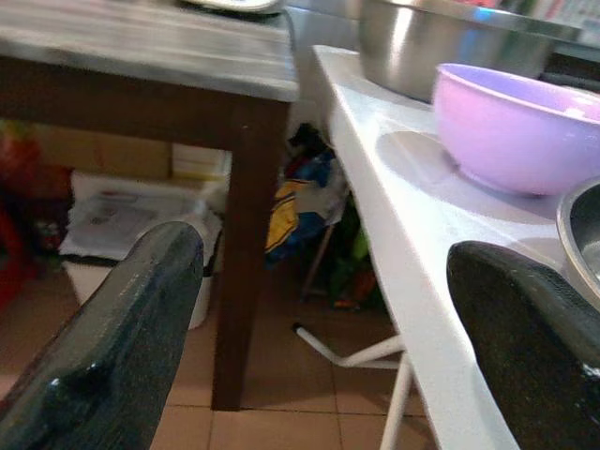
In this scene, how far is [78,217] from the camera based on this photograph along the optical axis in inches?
32.67

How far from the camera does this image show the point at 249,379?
2.869ft

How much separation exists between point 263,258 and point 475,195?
358 mm

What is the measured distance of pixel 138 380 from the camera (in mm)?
63

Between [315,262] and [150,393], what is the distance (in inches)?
36.08

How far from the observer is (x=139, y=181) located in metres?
0.937

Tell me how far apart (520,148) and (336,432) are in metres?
0.772

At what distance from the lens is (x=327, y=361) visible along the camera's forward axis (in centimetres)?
94.4

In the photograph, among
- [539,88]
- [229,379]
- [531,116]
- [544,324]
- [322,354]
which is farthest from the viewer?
[322,354]

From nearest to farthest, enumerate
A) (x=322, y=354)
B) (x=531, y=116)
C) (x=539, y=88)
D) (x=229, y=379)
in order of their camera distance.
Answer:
1. (x=531, y=116)
2. (x=539, y=88)
3. (x=229, y=379)
4. (x=322, y=354)

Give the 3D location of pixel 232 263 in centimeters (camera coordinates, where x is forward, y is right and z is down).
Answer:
(57.0, -10.8, 5.8)

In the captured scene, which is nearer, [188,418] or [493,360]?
[493,360]

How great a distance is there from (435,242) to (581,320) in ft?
0.454

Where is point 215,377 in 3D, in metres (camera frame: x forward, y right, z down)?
(0.753, -0.178, 0.302)

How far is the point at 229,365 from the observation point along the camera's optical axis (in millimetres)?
731

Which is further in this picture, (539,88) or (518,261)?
(539,88)

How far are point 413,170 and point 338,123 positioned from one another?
0.411ft

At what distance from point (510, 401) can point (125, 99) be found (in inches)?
17.87

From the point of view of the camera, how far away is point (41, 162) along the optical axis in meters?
0.921

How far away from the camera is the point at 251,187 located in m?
0.486

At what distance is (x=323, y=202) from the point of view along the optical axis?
82.0 cm

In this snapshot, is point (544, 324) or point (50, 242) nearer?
point (544, 324)

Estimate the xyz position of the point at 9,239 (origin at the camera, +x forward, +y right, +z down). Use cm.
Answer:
(86.9, -67.9, 3.3)
